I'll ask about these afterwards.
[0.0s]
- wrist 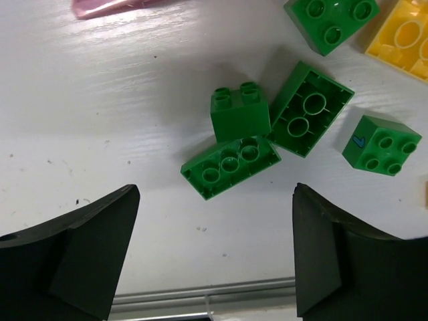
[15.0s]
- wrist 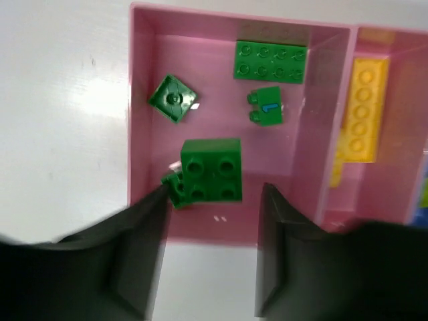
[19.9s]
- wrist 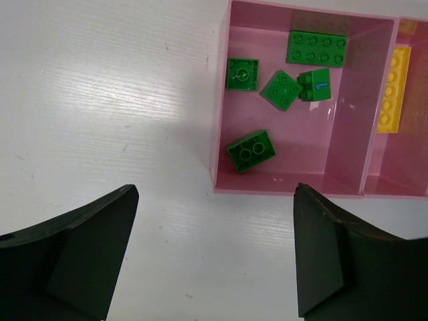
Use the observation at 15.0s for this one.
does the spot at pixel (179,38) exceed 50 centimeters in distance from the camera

no

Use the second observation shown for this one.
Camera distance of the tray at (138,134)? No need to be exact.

20 centimeters

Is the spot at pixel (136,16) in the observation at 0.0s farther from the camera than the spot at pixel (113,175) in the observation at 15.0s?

no

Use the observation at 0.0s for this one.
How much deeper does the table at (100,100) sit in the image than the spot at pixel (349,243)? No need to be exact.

10 centimeters

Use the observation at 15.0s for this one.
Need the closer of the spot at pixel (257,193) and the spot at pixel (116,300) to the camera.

the spot at pixel (116,300)

